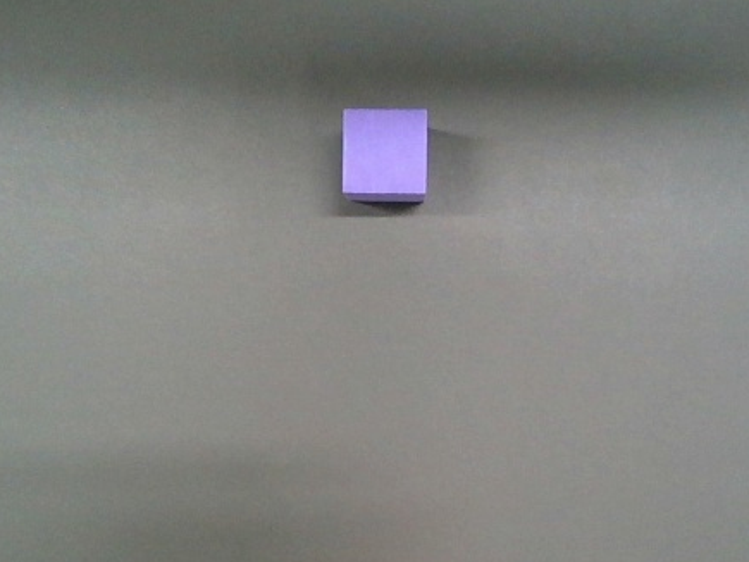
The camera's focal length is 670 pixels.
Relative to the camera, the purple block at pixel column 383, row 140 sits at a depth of 478mm.
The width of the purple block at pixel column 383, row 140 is 60mm.
